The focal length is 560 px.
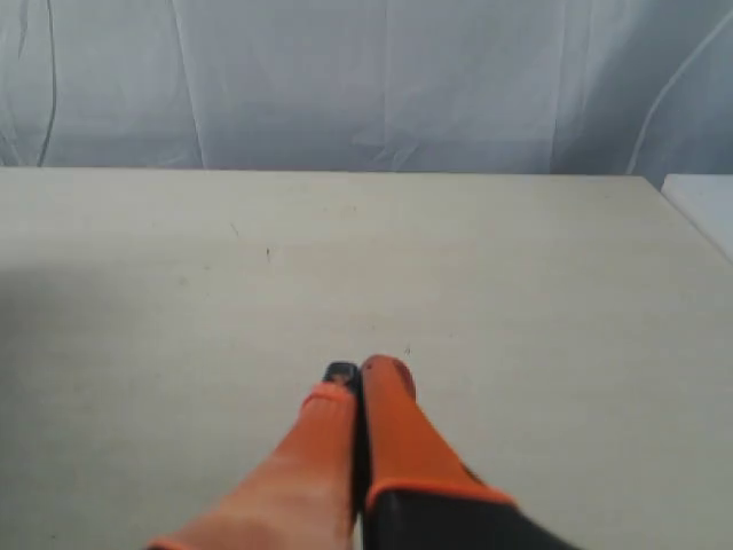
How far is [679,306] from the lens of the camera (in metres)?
0.499

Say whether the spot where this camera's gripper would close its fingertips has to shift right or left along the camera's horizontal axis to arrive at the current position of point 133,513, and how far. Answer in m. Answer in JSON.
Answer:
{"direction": "left", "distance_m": 0.135}

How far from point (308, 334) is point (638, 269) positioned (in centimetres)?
32.2

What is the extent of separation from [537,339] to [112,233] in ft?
1.414

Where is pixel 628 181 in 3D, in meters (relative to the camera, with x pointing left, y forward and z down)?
(-0.324, 0.701, -0.086)

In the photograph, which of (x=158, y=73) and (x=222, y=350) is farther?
(x=158, y=73)

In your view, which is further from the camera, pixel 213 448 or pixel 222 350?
pixel 222 350

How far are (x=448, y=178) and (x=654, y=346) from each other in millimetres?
325

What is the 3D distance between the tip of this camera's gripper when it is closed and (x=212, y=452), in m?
0.286

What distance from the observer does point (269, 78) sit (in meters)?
0.729

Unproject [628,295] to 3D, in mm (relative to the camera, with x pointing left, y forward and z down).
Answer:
(-237, 512, 39)

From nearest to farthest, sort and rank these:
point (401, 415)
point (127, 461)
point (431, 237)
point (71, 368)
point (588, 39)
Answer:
point (401, 415)
point (127, 461)
point (71, 368)
point (431, 237)
point (588, 39)

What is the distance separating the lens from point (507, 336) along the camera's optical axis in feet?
1.523

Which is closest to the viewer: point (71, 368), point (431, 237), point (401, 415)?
point (401, 415)

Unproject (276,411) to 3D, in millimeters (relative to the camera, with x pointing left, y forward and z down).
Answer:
(62, 397, 113)

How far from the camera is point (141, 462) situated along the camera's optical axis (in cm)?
36.3

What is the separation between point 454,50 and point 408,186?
177 mm

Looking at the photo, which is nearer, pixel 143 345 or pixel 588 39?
pixel 143 345

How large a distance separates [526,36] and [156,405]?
0.575 m

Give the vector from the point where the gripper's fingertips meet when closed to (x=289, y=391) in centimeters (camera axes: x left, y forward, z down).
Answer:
(5.5, 29.3, 7.0)

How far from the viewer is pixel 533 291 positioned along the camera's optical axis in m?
0.515

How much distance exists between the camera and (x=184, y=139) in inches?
30.91

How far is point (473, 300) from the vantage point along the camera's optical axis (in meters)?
0.502

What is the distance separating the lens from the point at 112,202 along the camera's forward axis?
64.4 centimetres

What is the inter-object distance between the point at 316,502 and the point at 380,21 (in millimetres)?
685

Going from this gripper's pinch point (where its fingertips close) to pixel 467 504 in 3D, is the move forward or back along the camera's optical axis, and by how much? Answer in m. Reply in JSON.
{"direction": "back", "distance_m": 0.052}

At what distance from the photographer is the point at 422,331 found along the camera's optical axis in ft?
1.536
